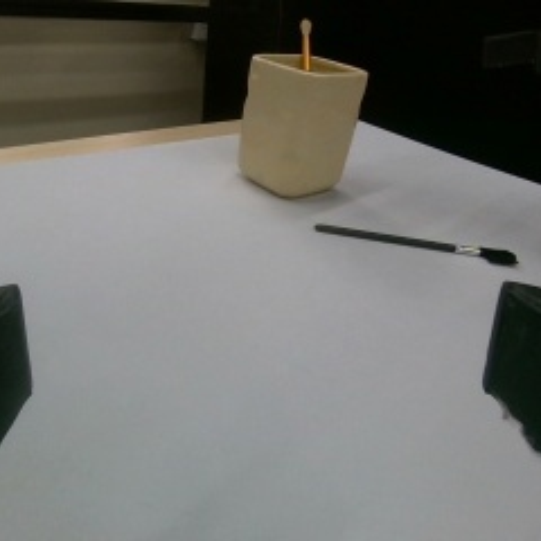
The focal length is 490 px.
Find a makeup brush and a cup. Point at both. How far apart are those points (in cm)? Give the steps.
Makeup brush: at (497, 255), depth ≈ 38.9 cm
Cup: at (300, 107), depth ≈ 39.4 cm
Gap across the image ≈ 19.7 cm
Depth gap = 39.4 - 38.9 = 0.5 cm
Distance = sqrt(gap across the image^2 + depth gap^2) = sqrt(19.7^2 + 0.5^2) = 19.7 cm
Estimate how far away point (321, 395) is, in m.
0.24
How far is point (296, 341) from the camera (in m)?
0.28
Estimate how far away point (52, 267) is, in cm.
30.9
